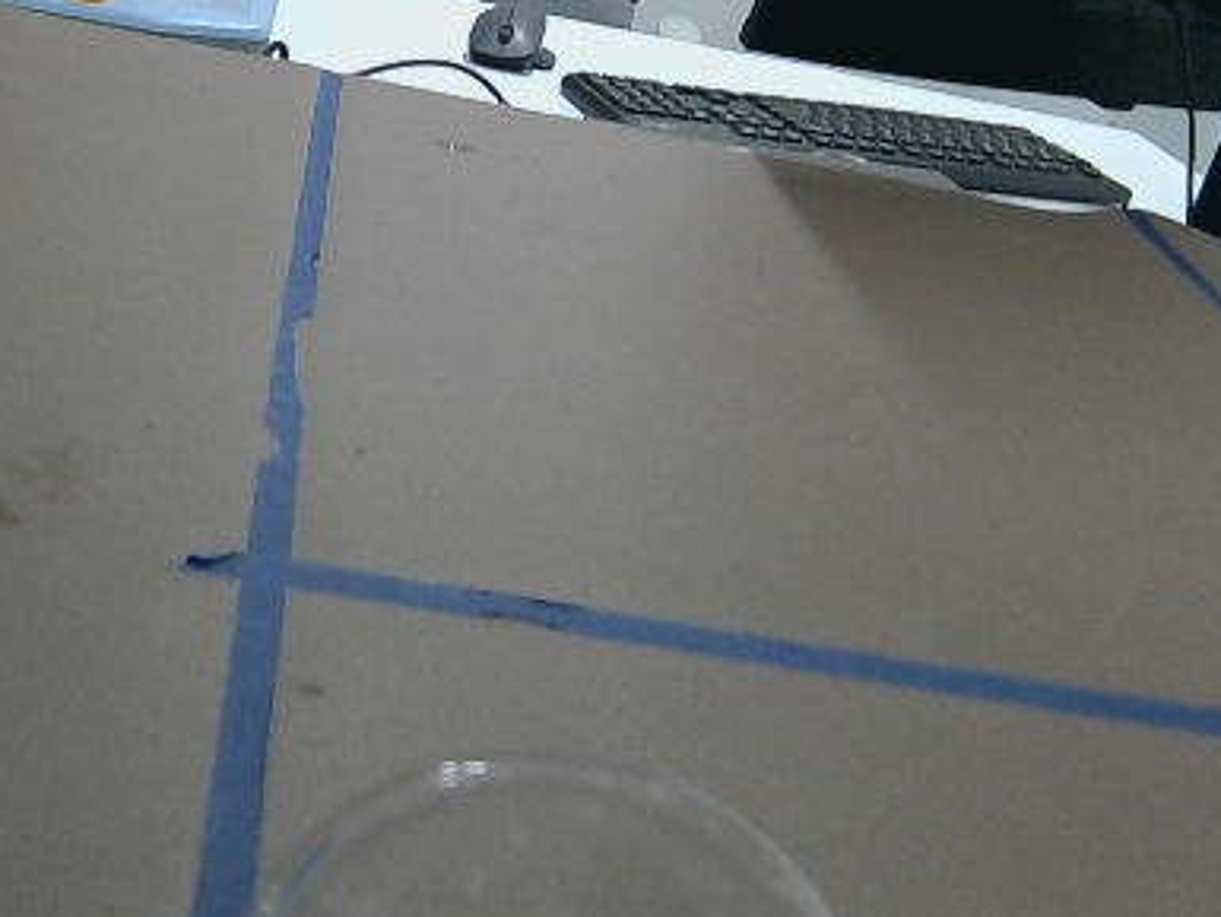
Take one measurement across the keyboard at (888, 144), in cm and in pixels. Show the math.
Real span ≈ 43.6 cm
Endpoints: (570, 99), (1104, 175)
Apparent span = √((1104 − 570)² + (175 − 99)²) = 539 px
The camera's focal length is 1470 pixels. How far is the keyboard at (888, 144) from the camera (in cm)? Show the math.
Depth = focal length × real span ÷ apparent span = 1470 × 43.6 ÷ 539 = 118.9 cm
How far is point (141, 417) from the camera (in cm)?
37.3
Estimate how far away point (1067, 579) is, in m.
0.396
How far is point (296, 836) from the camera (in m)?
0.256
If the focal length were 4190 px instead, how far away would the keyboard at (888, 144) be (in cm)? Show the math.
Depth = focal length × real span ÷ apparent span = 4190 × 43.6 ÷ 539 = 338.9 cm
